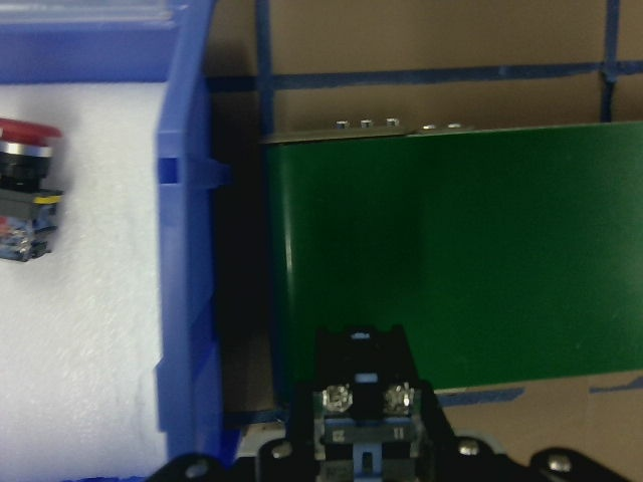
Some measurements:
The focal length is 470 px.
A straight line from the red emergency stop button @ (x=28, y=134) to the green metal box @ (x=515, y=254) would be 283 millimeters long.
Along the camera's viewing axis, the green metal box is 260 millimeters out.
